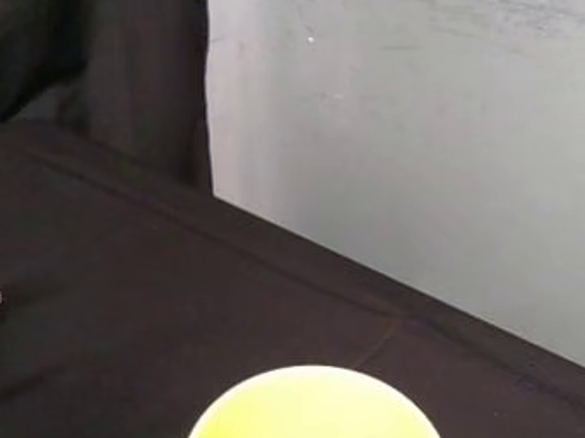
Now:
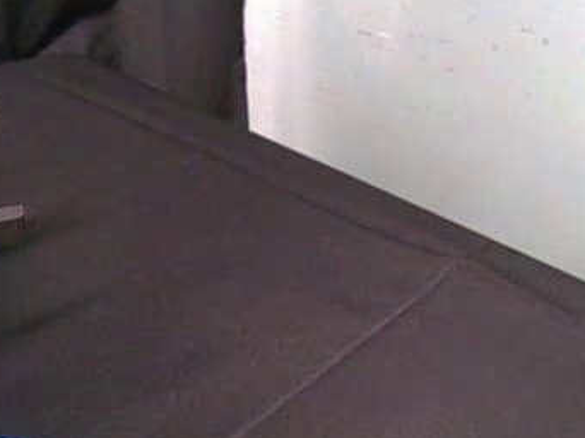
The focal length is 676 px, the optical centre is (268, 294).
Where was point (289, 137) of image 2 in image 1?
[253, 194]
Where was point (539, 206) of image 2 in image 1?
[487, 254]
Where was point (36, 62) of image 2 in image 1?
[8, 128]
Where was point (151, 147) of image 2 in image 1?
[119, 214]
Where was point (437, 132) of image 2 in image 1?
[390, 186]
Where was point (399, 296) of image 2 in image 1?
[350, 356]
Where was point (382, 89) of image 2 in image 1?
[338, 146]
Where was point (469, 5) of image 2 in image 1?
[414, 72]
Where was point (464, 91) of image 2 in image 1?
[413, 149]
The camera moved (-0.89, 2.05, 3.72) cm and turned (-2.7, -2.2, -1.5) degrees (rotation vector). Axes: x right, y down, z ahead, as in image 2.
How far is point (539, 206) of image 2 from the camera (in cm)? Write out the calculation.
Match in image 1: (487, 254)
Lens distortion: small
With the camera's turn undone = (487, 254) rotated by (2.7, 2.2, 1.5) degrees = (518, 227)
Parallax in x = 518 - 539 = -21 px
Pixels from centre = 518 - 268 = 250 px
Depth = (focal length * move right - pixels from centre * move ahead) / parallax = (676 * (-0.89) - 250 * 3.72) / (-21) = (-601.64 - 930) / (-21) = -1531.64 / (-21) = 72.9 cm
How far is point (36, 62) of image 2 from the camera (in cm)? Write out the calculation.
Match in image 1: (8, 128)
Lens distortion: small
With the camera's turn undone = (8, 128) rotated by (2.7, 2.2, 1.5) degrees = (39, 90)
Parallax in y = 90 - 62 = 28 px
Pixels from centre = 90 - 294 = -204 px
Depth = (focal length * move down - pixels from centre * move ahead) / parallax = (676 * 2.05 - (-204) * 3.72) / 28 = (1385.8 - (-758.88)) / 28 = 2144.68 / 28 = 76.6 cm
